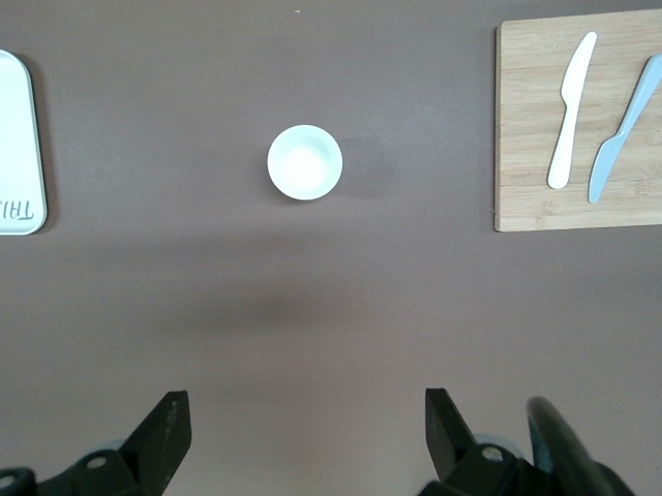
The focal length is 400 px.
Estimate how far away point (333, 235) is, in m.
0.504
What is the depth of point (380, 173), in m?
0.490
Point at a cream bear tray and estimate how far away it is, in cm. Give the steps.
Pixel: (16, 146)
Edge pixels: (23, 64), (23, 235)
Size in the image = 235 - 64 = 171 px
Real size ≈ 20.7 cm
Depth = focal length * real size / size in the image = 400 * 20.7 / 171 = 48.4 cm
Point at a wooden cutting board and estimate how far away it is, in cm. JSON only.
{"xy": [537, 124], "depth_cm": 46.1}
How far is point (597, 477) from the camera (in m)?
0.091
